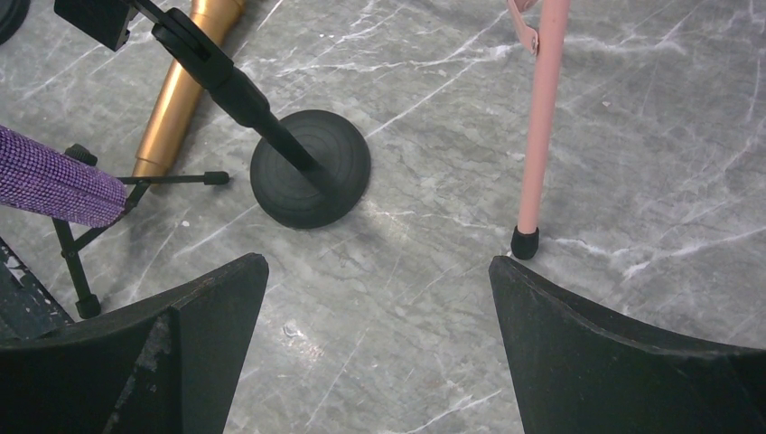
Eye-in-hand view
what's the forward distance to the tripod stand at (214, 178) from the fingertips along the gripper's axis
Only counting the approach direction, the tripod stand at (214, 178) is forward of the fingertip plane by 176 millimeters.
To get my fingers lined up with the tripod stand at (214, 178), which way and how far do I move sideways?
Compared with the fingertips, the tripod stand at (214, 178) sits off to the side by 157 millimeters left.
my fingertips and the purple microphone at (54, 187), less than 500 millimeters apart? Write 1 for yes and 0 for no.
1
